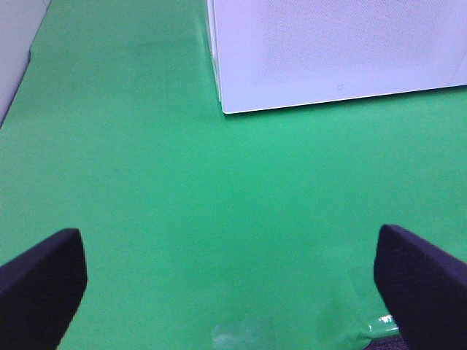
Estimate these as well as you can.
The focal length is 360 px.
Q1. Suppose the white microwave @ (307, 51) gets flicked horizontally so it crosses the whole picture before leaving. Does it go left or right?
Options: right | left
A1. left

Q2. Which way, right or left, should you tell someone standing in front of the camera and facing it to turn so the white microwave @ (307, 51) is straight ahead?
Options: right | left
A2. left

